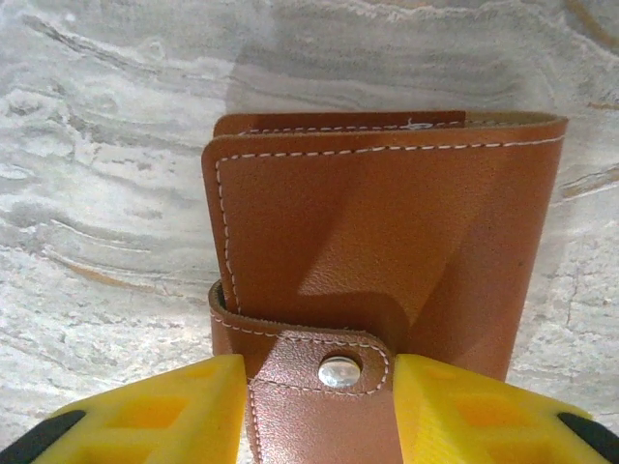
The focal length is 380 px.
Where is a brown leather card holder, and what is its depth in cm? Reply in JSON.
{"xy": [377, 234], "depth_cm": 7.7}
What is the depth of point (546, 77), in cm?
8.7
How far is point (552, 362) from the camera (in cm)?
12.5
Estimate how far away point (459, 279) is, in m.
0.081
